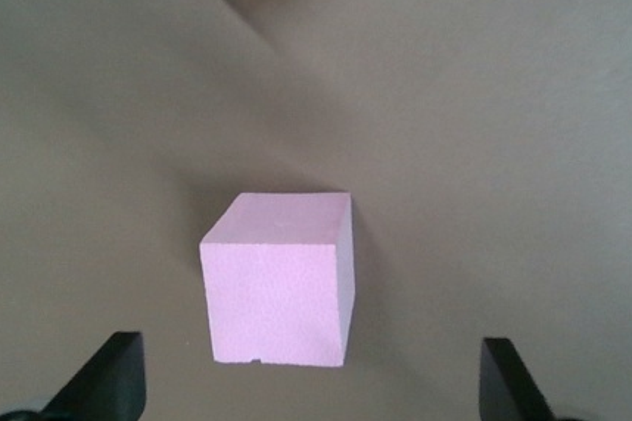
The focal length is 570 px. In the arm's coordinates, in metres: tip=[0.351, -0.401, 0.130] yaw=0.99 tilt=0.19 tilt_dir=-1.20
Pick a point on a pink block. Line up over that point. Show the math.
Pink block: pixel (277, 258)
Where the gripper would land: (350, 236)
Error right in the picture ≈ -0.027 m
Error up in the picture ≈ 0.000 m
Picture right, in the arm's axes = (cos(yaw), sin(yaw)) = (cos(0.99), sin(0.99)) = (0.549, 0.836)
Picture up, in the arm's axes = (-sin(yaw), cos(yaw)) = (-0.836, 0.549)
Move = error right × picture right + error up × picture up = -0.027 × (0.549, 0.836) + 0.000 × (-0.836, 0.549) = (-0.015, -0.023) m
Target = tip + move = (0.351, -0.401) + (-0.015, -0.023) = (0.336, -0.424) m
Distance to move = √((-0.015)² + (-0.023)²) = 0.027 m
Lined up to begin with (within 0.02 m)? 0.027 ≥ 0.02, so no
